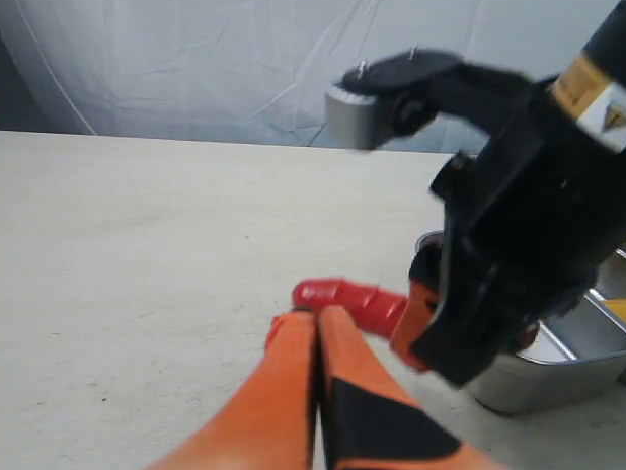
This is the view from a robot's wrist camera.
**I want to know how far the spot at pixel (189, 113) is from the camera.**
712 mm.

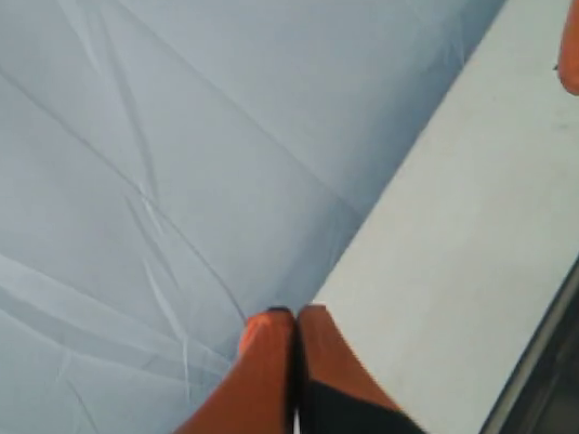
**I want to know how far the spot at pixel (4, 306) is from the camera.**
515 mm.

